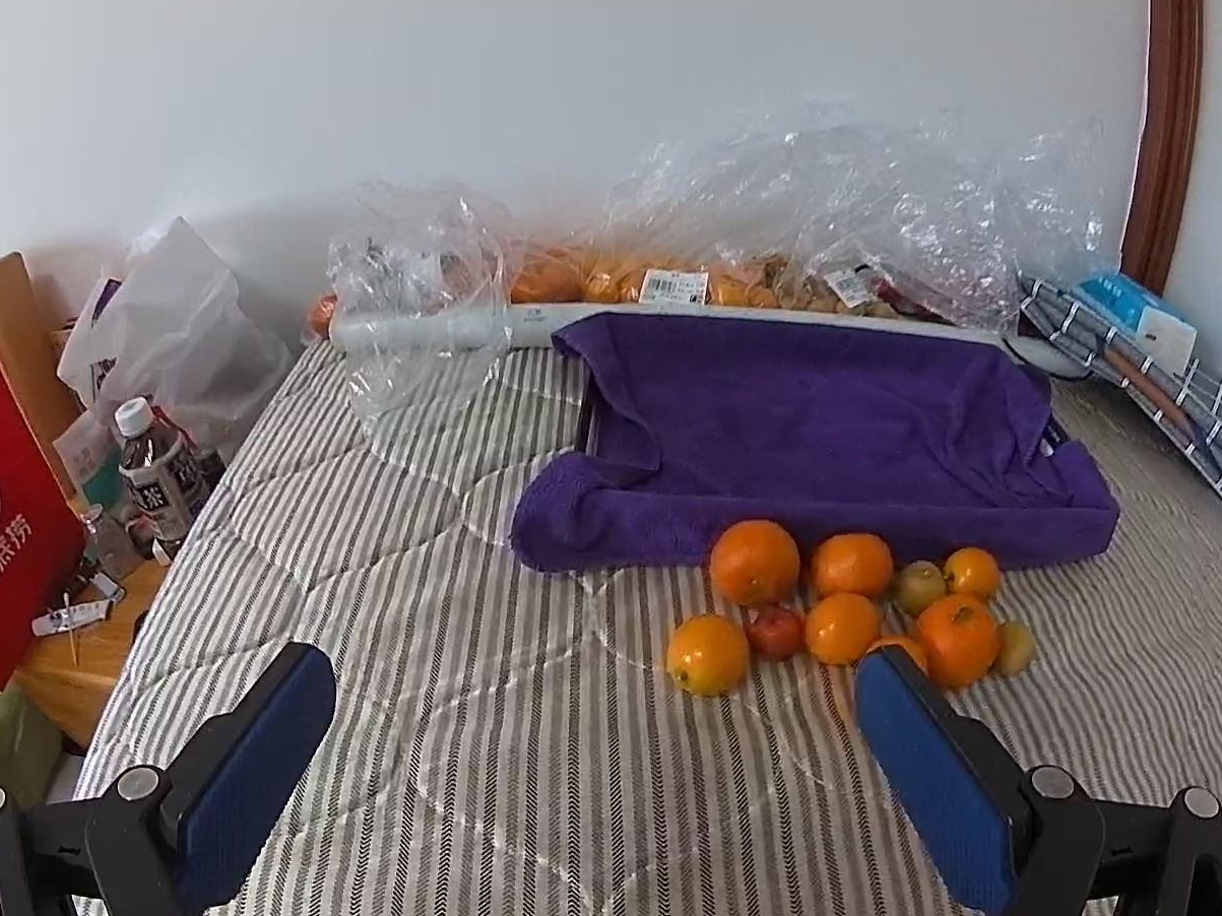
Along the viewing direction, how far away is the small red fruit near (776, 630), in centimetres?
25.5 cm
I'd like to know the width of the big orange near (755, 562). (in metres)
0.042 m
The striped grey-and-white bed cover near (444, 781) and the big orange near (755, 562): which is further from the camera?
the big orange
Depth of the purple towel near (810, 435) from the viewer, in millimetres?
383 mm
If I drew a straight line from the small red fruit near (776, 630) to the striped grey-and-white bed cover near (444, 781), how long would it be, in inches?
6.0 in
